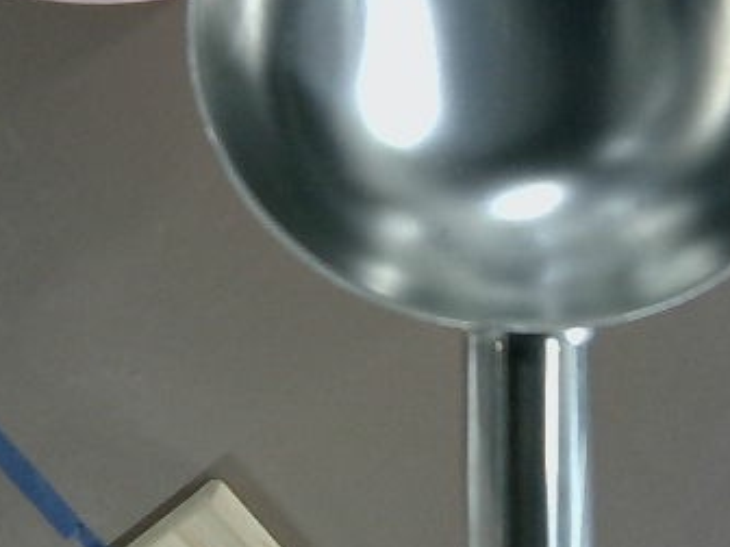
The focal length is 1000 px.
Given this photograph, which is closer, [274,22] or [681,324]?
[274,22]

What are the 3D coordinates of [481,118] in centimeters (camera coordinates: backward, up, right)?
(-12.1, 1.9, 1.4)

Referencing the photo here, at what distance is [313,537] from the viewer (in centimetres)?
39.9

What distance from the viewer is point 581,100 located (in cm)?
12.0

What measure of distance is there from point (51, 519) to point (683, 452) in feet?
0.803

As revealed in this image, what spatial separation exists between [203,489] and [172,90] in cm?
15.0

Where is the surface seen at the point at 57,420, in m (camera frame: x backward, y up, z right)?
(-0.393, -0.055, -0.115)

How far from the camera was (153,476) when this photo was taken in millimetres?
396

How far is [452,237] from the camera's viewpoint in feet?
0.403

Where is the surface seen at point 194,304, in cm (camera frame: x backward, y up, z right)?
(-38.3, -1.1, -6.3)

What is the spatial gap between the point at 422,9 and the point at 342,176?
0.023 metres

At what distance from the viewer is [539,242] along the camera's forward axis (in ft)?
0.397

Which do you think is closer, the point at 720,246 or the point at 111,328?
the point at 720,246

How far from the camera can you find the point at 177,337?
386mm

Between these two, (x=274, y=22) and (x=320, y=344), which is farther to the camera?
(x=320, y=344)

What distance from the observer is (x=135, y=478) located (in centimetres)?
39.7

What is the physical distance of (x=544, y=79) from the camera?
0.120 m

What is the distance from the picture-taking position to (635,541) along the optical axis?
1.297 ft

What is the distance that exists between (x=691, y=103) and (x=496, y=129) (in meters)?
0.025

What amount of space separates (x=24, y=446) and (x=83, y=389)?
1.25 inches

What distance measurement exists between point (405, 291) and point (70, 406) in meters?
0.294
